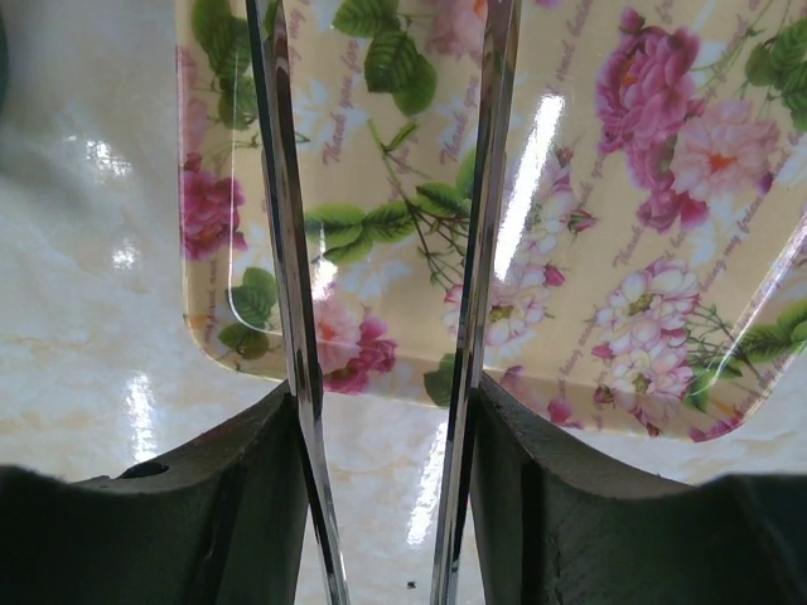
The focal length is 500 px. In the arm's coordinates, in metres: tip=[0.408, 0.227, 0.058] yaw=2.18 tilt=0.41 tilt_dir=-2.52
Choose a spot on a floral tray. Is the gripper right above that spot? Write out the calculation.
Floral tray: pixel (648, 314)
Where the gripper would land: (392, 318)
Error right in the image: about 0.094 m
Error up in the image: about 0.002 m
Image right, in the arm's axes = (cos(yaw), sin(yaw)) = (cos(2.18), sin(2.18)) = (-0.572, 0.820)
Image up, in the arm's axes = (-sin(yaw), cos(yaw)) = (-0.820, -0.572)
Move = error right * image right + error up * image up = 0.094 * (-0.572, 0.820) + 0.002 * (-0.820, -0.572) = (-0.055, 0.076) m
New position = tip + move = (0.408, 0.227) + (-0.055, 0.076) = (0.353, 0.303) m
Distance to move = sqrt((-0.055)^2 + 0.076^2) = 0.094 m
Lined up (within 0.02 m)? 0.094 >= 0.02, so no
